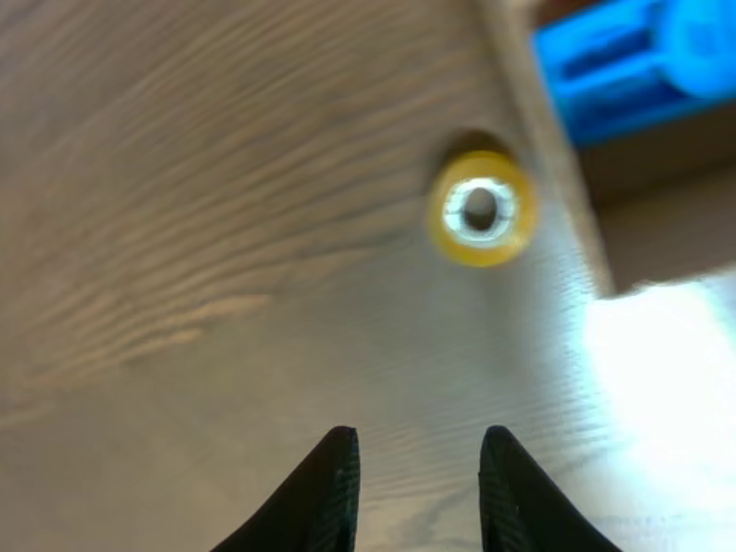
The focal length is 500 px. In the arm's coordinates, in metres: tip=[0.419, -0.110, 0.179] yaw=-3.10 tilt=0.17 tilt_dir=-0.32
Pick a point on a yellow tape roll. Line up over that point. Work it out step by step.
Yellow tape roll: at (480, 236)
Where the gripper would land: (467, 210)
Offset right in the image ≈ 0.009 m
Offset up in the image ≈ -0.011 m
Image right, in the arm's axes = (cos(yaw), sin(yaw)) = (cos(-3.10), sin(-3.10)) = (-0.999, -0.042)
Image up, in the arm's axes = (-sin(yaw), cos(yaw)) = (0.042, -0.999)
Move = offset right × image right + offset up × image up = 0.009 × (-0.999, -0.042) + (-0.011) × (0.042, -0.999) = (-0.009, 0.011) m
New position = tip + move = (0.419, -0.110) + (-0.009, 0.011) = (0.410, -0.099) m
Length of the move = √((-0.009)² + 0.011²) = 0.014 m
Lined up before the move (within 0.02 m)? 0.014 < 0.02, so yes
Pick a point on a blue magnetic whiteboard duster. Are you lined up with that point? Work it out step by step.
Blue magnetic whiteboard duster: at (647, 60)
Where the gripper would land: (467, 210)
Offset right in the image ≈ 0.072 m
Offset up in the image ≈ 0.072 m
Image right, in the arm's axes = (cos(yaw), sin(yaw)) = (cos(-3.10), sin(-3.10)) = (-0.999, -0.042)
Image up, in the arm's axes = (-sin(yaw), cos(yaw)) = (0.042, -0.999)
Move = offset right × image right + offset up × image up = 0.072 × (-0.999, -0.042) + 0.072 × (0.042, -0.999) = (-0.069, -0.075) m
New position = tip + move = (0.419, -0.110) + (-0.069, -0.075) = (0.350, -0.185) m
Length of the move = √((-0.069)² + (-0.075)²) = 0.102 m
Lined up (within 0.02 m)? 0.102 ≥ 0.02, so no
